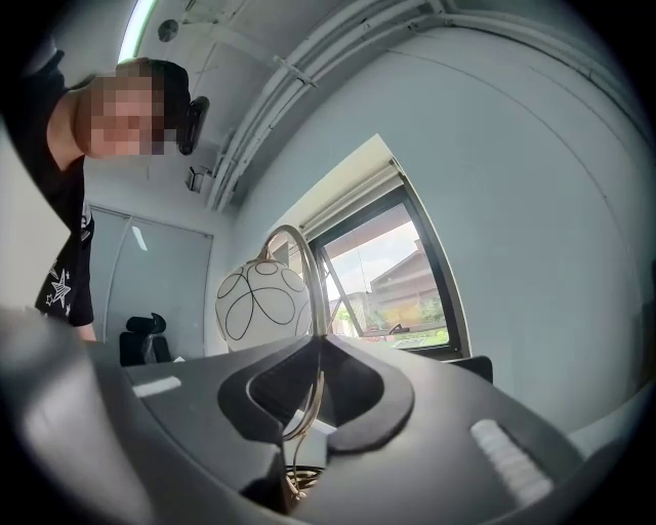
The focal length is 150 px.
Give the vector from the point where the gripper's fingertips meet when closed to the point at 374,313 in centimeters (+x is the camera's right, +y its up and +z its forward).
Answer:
(29.4, -25.9, 76.8)

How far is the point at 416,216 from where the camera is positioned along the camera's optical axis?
2.054 ft

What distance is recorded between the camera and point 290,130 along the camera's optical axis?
1329mm

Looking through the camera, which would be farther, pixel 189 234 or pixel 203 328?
pixel 189 234

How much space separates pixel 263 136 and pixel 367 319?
179.8 centimetres

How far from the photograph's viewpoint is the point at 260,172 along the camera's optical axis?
5.510 feet

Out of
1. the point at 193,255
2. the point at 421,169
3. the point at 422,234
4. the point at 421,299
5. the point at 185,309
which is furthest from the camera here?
the point at 193,255

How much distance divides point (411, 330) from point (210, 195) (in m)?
2.573

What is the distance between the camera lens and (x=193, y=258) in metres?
1.597

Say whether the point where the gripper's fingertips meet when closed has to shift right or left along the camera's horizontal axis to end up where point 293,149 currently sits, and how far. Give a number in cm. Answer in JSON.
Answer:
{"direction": "left", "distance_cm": 26.1}

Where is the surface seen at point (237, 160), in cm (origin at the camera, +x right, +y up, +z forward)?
(-103.1, 116.3, 145.8)

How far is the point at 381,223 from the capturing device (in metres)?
0.829

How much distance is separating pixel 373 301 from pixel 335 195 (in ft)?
2.148

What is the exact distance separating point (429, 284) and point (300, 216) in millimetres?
836

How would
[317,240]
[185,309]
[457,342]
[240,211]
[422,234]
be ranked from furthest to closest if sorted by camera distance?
[240,211] > [185,309] > [317,240] > [422,234] > [457,342]

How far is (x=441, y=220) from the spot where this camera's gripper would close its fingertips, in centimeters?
40.2

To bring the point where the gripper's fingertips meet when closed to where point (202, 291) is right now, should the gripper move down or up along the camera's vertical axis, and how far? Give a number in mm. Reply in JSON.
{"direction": "down", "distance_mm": 321}

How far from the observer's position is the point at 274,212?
1030mm

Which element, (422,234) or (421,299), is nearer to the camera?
(422,234)

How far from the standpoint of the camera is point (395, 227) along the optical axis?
2.546 feet

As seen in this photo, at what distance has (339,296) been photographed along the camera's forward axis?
0.977m

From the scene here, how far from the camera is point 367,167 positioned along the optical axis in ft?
2.189

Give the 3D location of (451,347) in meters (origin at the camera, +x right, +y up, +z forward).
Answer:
(0.481, -0.331, 0.453)

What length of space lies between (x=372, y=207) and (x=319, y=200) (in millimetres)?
302

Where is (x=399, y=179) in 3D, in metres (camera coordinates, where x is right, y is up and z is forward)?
(0.341, 0.381, 0.639)

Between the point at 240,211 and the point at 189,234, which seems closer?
the point at 189,234

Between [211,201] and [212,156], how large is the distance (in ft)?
2.602
